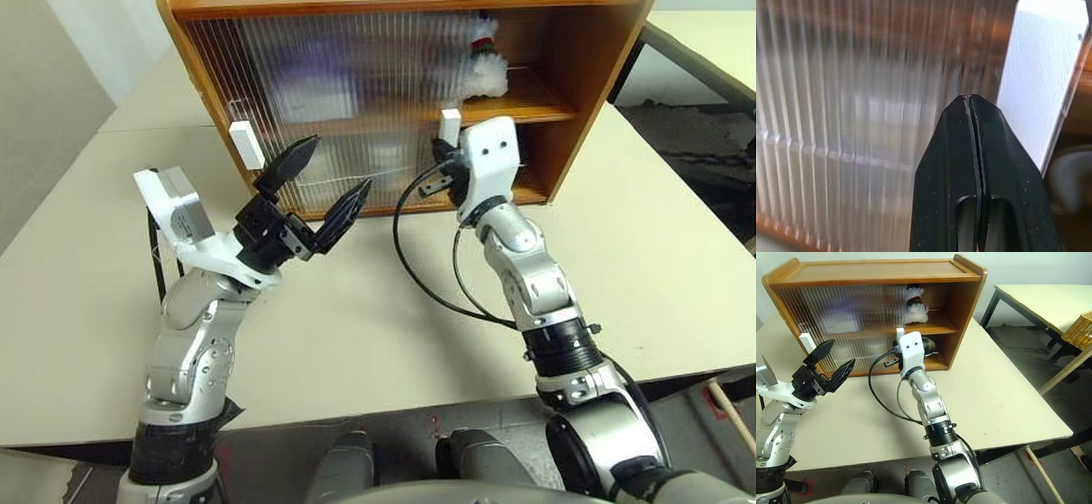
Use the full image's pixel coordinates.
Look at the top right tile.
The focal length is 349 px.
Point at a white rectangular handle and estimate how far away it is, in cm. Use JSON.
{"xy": [1039, 74], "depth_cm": 10.1}
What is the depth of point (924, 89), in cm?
19.3
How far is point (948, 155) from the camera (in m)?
0.08
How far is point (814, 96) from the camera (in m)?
0.24
